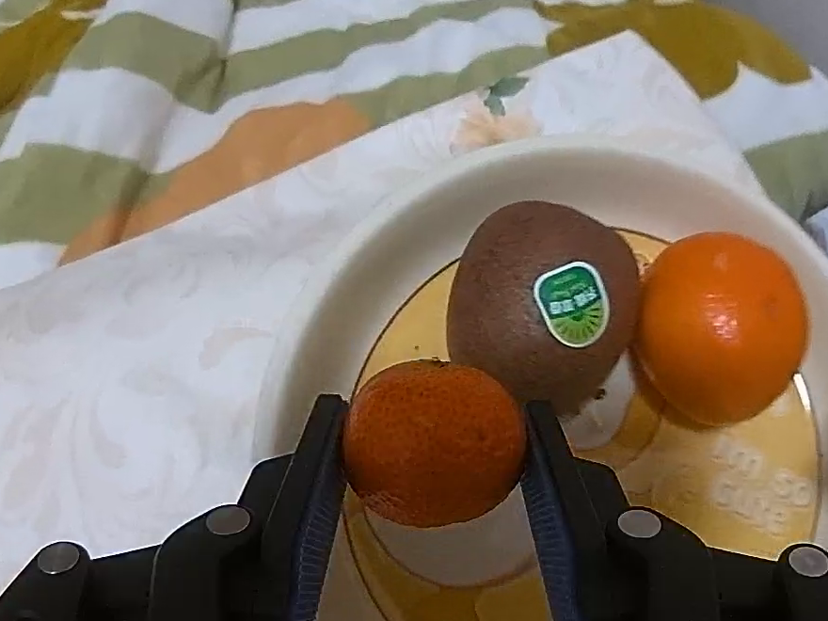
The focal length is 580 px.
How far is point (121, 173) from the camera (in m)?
0.370
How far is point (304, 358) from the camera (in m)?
0.145
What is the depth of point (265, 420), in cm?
13.4
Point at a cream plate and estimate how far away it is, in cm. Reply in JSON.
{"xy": [337, 293], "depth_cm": 15.4}
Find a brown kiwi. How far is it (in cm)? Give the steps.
Pixel: (539, 297)
Edge pixels: (459, 261), (628, 346)
Apparent span = √((628 − 459)² + (346 − 261)²) = 189 px
Real span ≈ 5.0 cm
Depth = focal length × real span / apparent span = 580 × 5.0 / 189 = 15.3 cm
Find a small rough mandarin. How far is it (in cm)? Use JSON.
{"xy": [436, 445], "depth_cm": 9.6}
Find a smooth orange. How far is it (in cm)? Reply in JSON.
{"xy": [723, 326], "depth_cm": 14.1}
